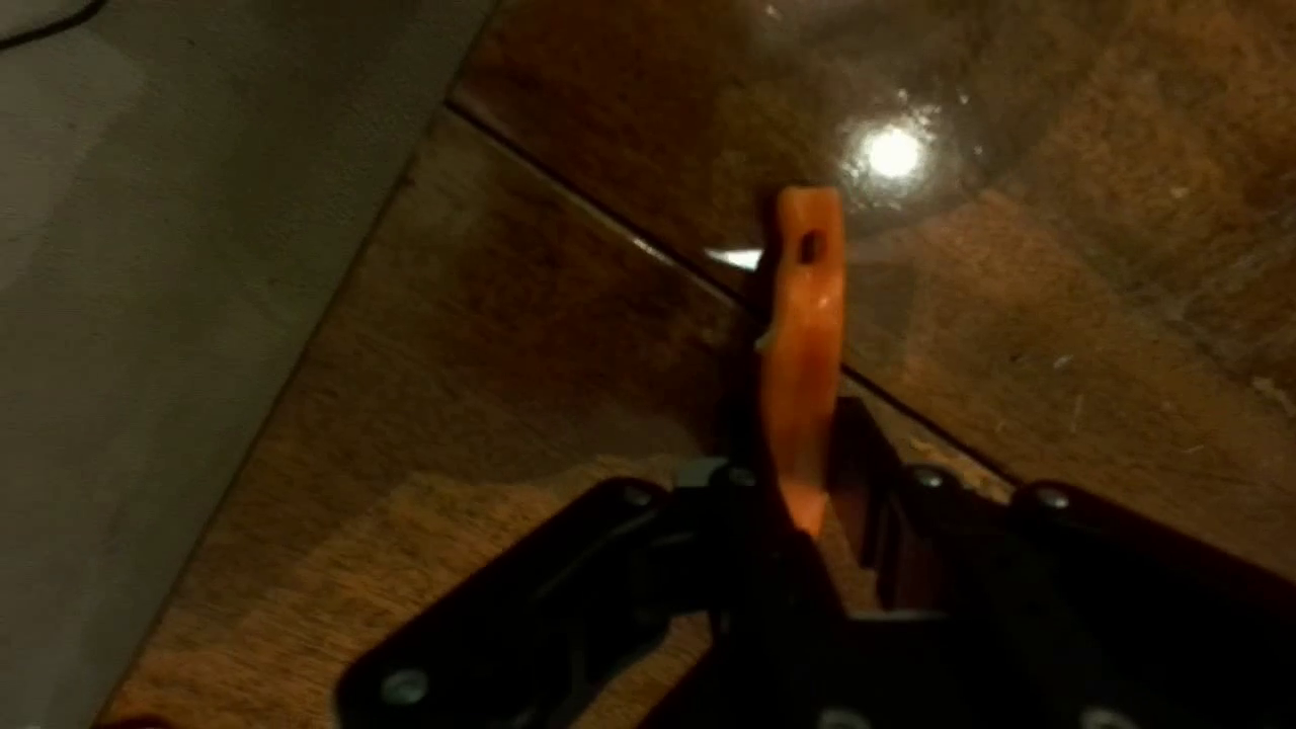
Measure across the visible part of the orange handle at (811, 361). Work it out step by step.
Physical size ≈ 1.7 cm
Endpoints: (760, 356), (841, 364)
Apparent size = √((841 − 760)² + (364 − 356)²) = 81 px
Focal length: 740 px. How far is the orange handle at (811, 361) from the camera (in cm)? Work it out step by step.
Distance = focal length × physical size ÷ apparent size = 740 × 1.7 ÷ 81 = 15.5 cm
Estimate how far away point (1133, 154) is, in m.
0.161
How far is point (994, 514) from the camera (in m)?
0.122
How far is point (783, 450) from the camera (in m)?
0.156
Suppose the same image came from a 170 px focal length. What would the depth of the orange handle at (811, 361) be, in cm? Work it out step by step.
Distance = focal length × physical size ÷ apparent size = 170 × 1.7 ÷ 81 = 3.6 cm
